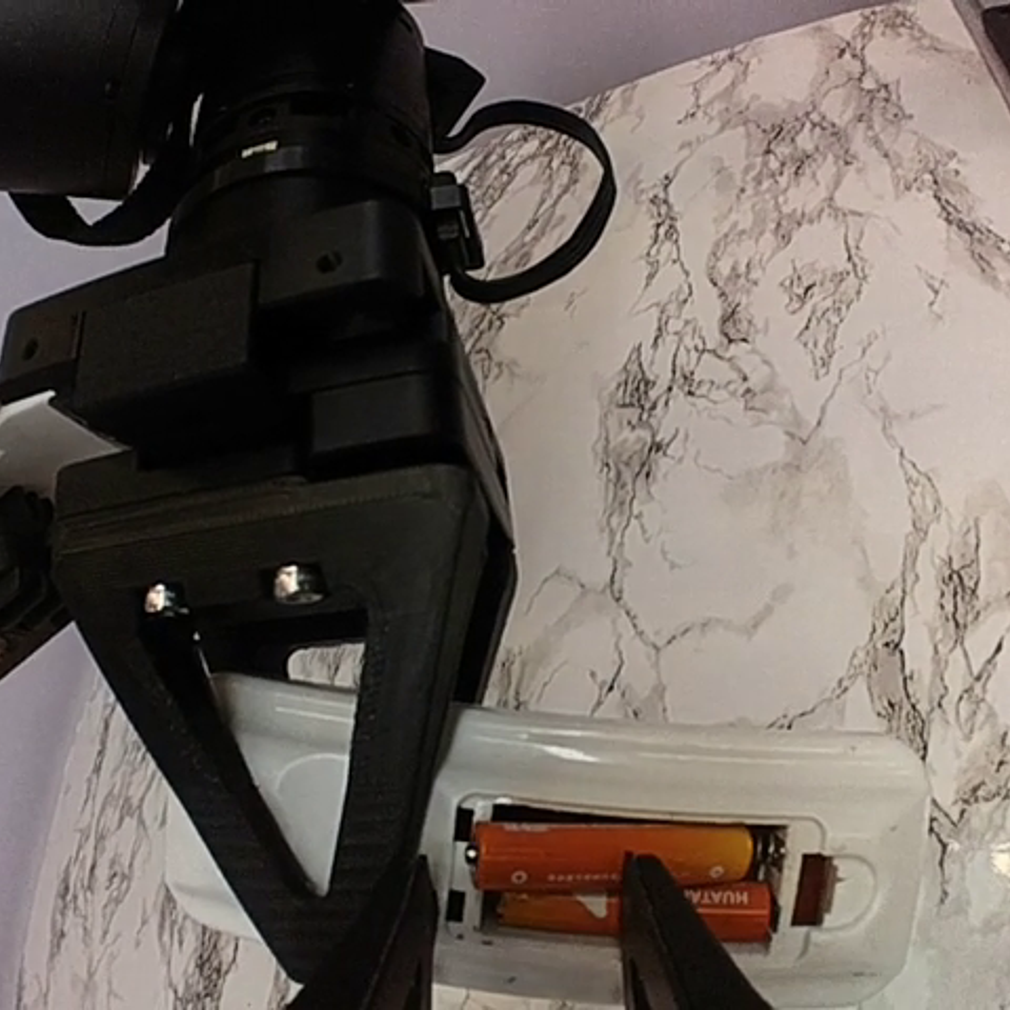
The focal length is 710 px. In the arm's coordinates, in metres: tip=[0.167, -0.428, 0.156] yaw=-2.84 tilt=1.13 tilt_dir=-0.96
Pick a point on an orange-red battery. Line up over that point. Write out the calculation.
Orange-red battery: pixel (516, 857)
Spot straight below the gripper: (527, 889)
Error right in the image ≈ 0.000 m
Error up in the image ≈ 0.004 m
Image right, in the arm's axes = (cos(yaw), sin(yaw)) = (cos(-2.84), sin(-2.84)) = (-0.955, -0.297)
Image up, in the arm's axes = (-sin(yaw), cos(yaw)) = (0.297, -0.955)
Move = error right × image right + error up × image up = 0.000 × (-0.955, -0.297) + 0.004 × (0.297, -0.955) = (0.001, -0.004) m
New position = tip + move = (0.167, -0.428) + (0.001, -0.004) = (0.168, -0.432) m
Length of the move = √(0.001² + (-0.004)²) = 0.004 m
Lined up already (within 0.02 m)? 0.004 < 0.02, so yes
